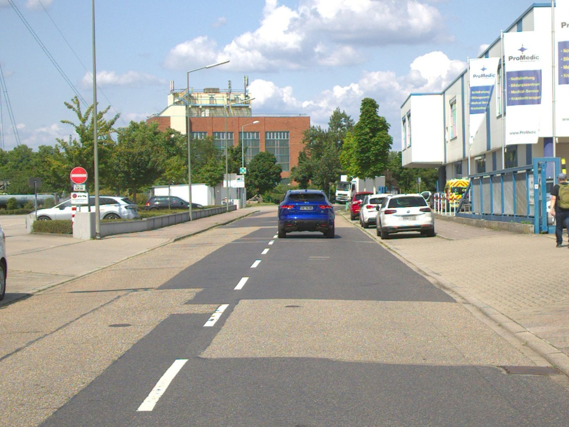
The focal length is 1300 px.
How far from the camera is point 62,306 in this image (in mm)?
20095

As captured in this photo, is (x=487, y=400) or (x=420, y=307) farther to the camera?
(x=420, y=307)

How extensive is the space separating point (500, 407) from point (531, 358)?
10.2 ft

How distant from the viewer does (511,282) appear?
22.4 metres

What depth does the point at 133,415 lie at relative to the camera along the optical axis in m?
9.44

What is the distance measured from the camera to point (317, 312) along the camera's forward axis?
57.2 ft

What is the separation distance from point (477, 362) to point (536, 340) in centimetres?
200

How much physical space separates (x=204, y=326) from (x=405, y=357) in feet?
11.8

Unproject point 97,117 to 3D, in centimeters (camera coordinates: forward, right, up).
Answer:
(5330, -766, 389)

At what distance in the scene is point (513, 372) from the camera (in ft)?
40.0

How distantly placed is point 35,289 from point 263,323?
9.32m

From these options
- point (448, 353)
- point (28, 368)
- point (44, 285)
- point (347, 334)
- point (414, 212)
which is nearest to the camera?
point (28, 368)

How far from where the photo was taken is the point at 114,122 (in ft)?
175

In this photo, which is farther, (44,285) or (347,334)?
(44,285)

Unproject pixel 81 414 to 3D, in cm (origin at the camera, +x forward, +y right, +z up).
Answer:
(957, -150, -147)

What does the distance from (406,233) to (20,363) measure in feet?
103

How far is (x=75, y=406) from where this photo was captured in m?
9.94

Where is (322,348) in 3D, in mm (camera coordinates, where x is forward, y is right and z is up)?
(13569, 401, -1401)

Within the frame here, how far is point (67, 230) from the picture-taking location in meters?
49.5

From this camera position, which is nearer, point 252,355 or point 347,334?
point 252,355

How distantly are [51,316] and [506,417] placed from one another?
401 inches

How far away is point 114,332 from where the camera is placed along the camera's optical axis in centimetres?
1546

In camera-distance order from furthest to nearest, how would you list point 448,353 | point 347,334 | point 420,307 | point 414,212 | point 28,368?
point 414,212 → point 420,307 → point 347,334 → point 448,353 → point 28,368
